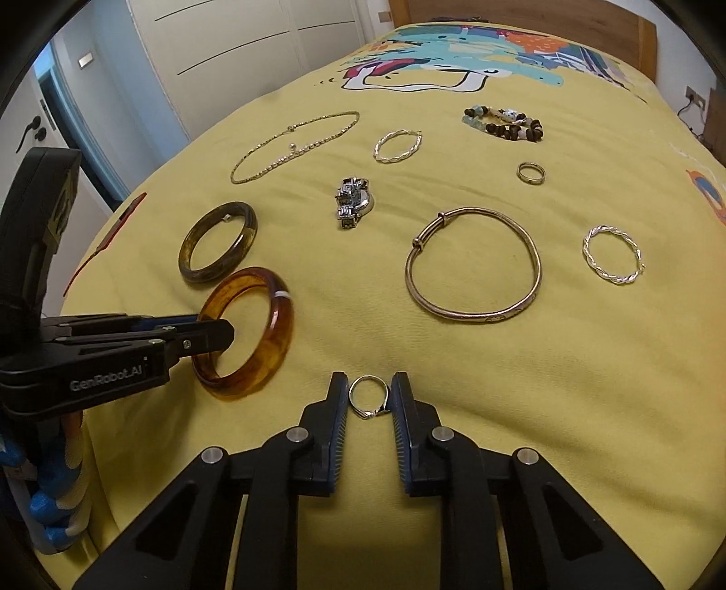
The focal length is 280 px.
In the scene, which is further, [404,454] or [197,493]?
[404,454]

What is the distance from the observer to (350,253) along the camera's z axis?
0.146m

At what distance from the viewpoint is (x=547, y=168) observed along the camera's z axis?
0.148 meters

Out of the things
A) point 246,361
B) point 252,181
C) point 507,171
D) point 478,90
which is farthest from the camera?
point 478,90

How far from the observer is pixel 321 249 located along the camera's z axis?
0.504 feet

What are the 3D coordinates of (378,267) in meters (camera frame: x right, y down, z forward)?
(0.005, -0.021, 0.137)

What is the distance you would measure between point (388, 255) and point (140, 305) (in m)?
0.208

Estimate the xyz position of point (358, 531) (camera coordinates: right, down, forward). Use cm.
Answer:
(-0.4, 8.0, 7.8)

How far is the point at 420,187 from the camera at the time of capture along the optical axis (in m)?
0.162

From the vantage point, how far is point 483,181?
0.153 metres

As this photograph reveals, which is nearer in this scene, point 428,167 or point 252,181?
point 428,167

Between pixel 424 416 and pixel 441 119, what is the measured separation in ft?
0.810

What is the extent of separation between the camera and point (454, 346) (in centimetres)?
10.7

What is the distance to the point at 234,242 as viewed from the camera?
17.9cm

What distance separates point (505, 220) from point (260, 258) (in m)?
0.146

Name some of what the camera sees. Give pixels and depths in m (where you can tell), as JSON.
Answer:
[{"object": "yellow bedspread", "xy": [499, 386], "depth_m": 0.094}, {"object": "small silver ring", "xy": [369, 398]}]

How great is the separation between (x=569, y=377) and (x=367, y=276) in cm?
10.2

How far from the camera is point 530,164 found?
0.498 ft
